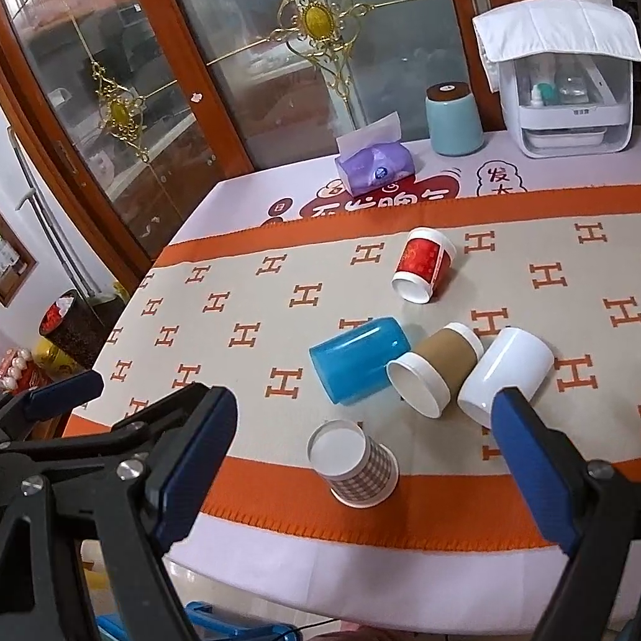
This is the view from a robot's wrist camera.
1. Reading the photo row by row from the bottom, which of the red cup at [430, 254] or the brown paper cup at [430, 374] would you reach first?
the brown paper cup
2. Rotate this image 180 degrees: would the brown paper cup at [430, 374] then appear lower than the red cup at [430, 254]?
no
